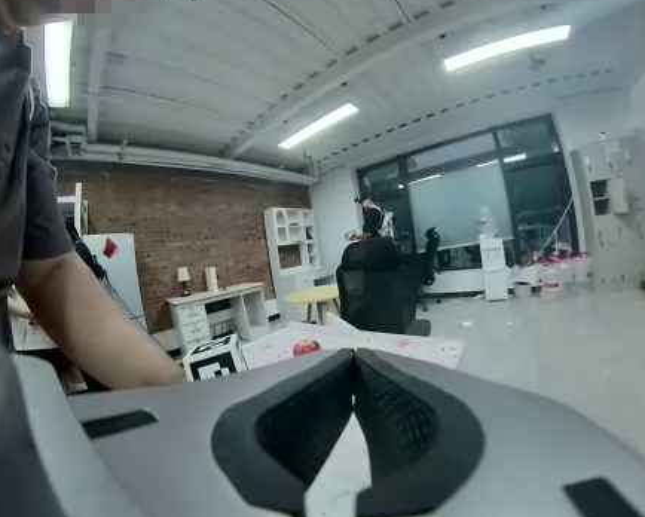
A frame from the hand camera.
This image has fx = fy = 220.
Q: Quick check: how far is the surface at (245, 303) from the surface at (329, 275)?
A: 162.9 cm.
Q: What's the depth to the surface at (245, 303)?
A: 338.2 cm.
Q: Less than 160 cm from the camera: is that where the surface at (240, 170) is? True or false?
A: False.
